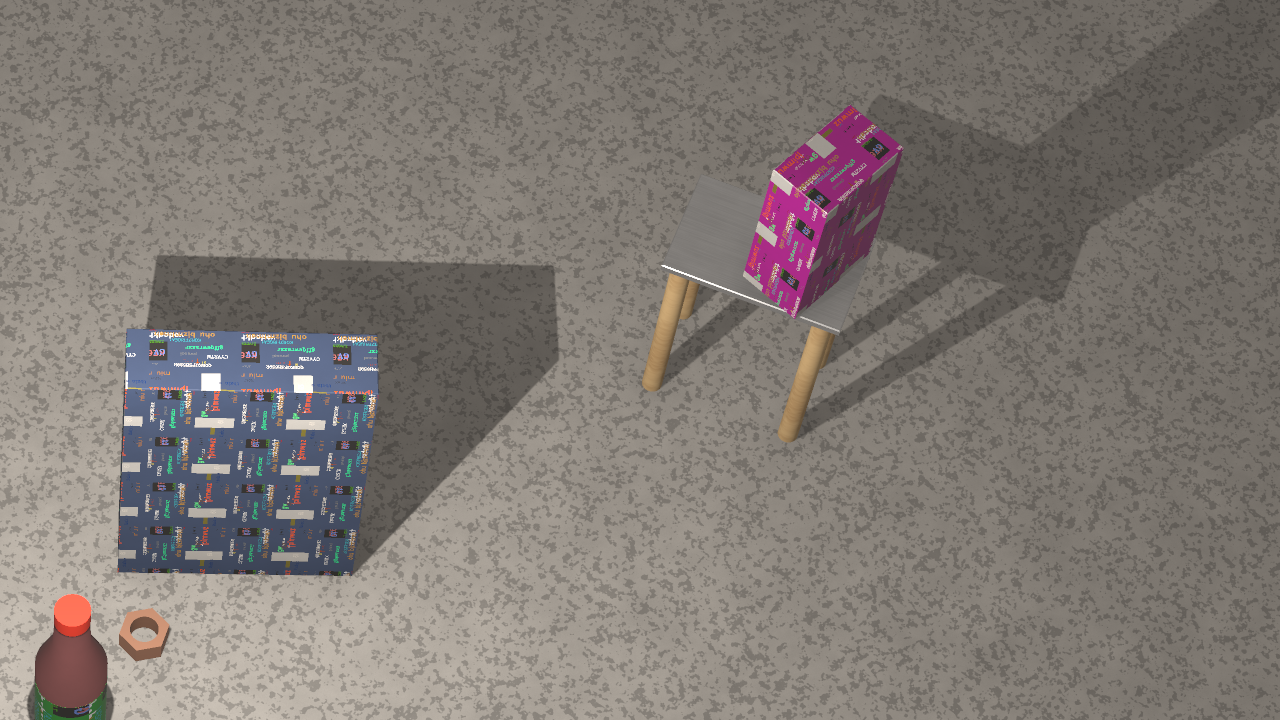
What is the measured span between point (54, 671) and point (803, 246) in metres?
0.732

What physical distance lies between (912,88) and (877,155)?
525mm

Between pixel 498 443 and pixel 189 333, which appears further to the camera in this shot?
pixel 498 443

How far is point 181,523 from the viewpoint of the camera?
3.355 meters

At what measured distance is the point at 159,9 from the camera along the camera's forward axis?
12.323 ft

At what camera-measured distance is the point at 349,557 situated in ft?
11.232

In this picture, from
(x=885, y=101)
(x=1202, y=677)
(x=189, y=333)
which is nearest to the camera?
(x=189, y=333)

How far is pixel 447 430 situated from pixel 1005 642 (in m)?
0.545

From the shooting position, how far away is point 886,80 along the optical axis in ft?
12.564

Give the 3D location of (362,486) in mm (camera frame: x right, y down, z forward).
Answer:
(-238, 109, 3318)

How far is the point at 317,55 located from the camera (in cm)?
375.2

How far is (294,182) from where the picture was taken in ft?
12.041

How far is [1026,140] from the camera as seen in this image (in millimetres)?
3813

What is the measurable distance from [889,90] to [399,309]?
56.2cm

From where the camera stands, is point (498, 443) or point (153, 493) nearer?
point (153, 493)

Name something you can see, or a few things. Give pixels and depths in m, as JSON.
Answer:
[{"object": "bottle", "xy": [71, 667], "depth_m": 3.182}]

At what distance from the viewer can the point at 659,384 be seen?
3593 mm

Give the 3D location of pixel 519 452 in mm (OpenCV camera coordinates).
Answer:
(-111, 85, 3545)
